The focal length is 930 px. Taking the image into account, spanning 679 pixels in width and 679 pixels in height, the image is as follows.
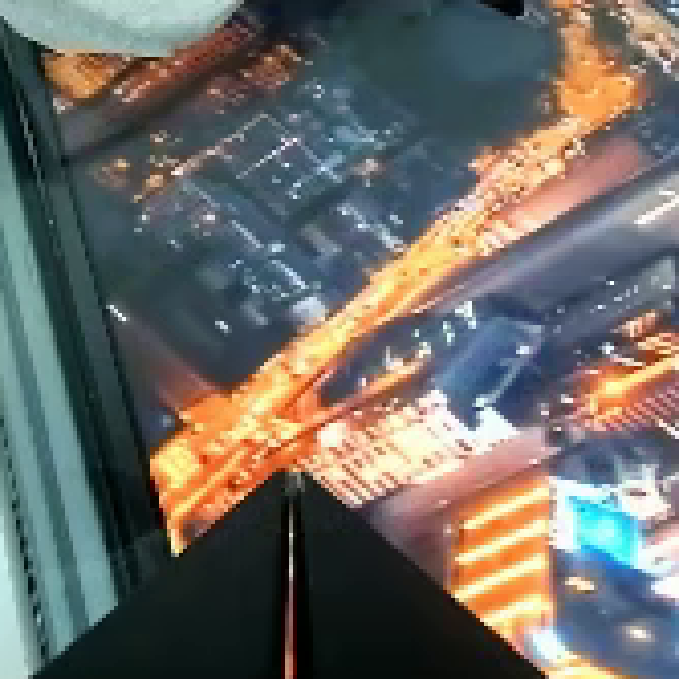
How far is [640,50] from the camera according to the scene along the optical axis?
0.49 meters

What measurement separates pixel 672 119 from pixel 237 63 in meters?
0.24

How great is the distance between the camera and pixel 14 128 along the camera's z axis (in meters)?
0.57

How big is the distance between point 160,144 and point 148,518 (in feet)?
0.73

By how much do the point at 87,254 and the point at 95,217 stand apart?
23 mm

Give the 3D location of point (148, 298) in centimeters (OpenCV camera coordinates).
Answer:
(-10.2, -2.2, 49.4)

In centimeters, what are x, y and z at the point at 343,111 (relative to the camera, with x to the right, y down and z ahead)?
(0.2, -12.5, 52.0)

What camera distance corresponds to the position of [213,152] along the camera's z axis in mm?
528

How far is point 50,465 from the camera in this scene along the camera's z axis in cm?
46.6

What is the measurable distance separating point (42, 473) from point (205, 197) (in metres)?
0.17

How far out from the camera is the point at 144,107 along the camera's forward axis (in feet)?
1.82

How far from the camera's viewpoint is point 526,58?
0.51 metres

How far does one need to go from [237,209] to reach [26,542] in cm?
20.7

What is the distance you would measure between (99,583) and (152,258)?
6.97 inches

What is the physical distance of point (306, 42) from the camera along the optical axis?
54.9cm

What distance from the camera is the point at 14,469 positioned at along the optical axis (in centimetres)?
46.9

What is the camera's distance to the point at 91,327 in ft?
1.63

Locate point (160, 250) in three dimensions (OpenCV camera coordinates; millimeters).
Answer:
(-98, -49, 506)
